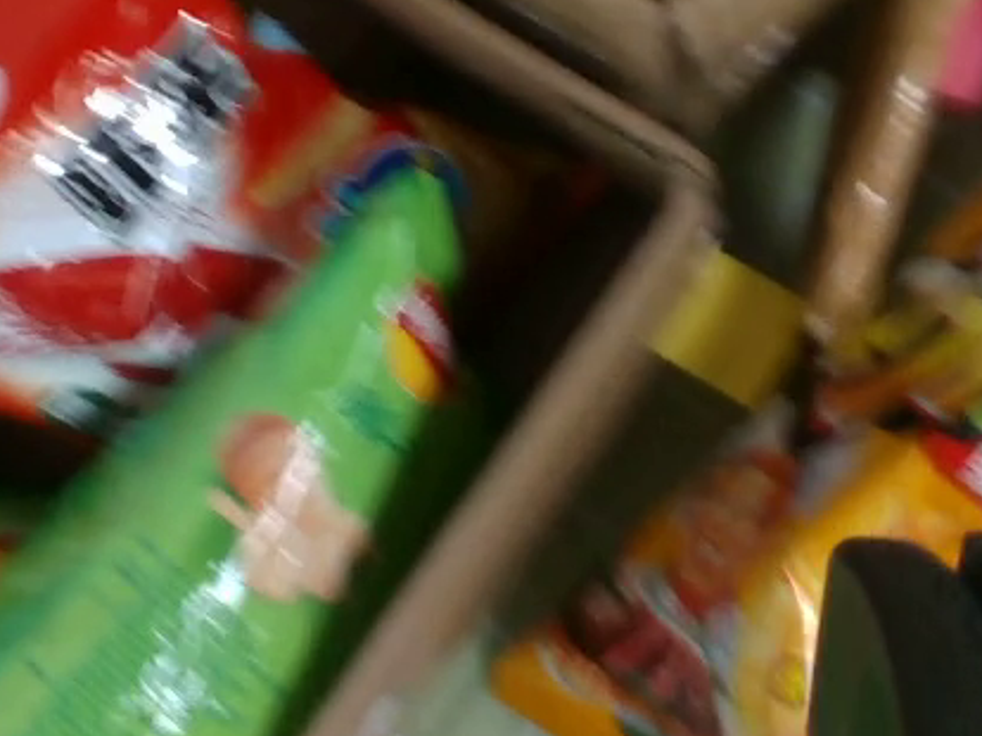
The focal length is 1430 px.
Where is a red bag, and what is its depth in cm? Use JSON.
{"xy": [58, 174], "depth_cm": 33.9}
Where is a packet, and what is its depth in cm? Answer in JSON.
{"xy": [117, 689], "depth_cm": 31.9}
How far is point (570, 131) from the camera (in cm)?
35.6
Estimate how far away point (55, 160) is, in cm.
33.8
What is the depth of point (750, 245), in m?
0.454
